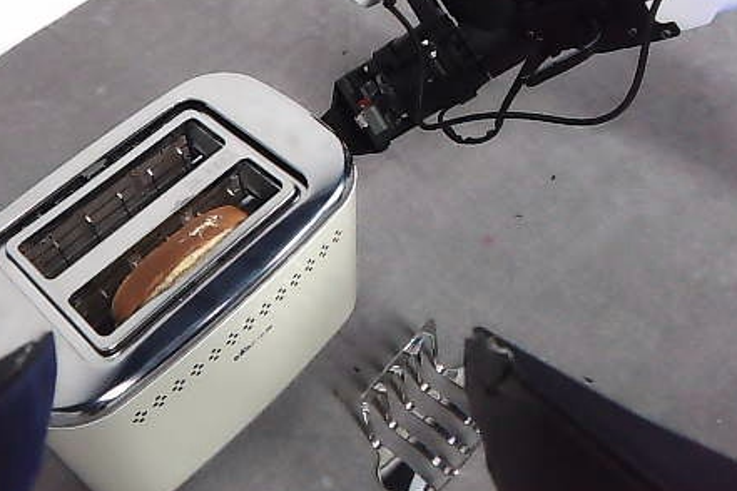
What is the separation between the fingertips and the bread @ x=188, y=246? 31.2 centimeters
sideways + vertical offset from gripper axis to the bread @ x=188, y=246 left 4.3 centimeters and down 10.7 centimeters
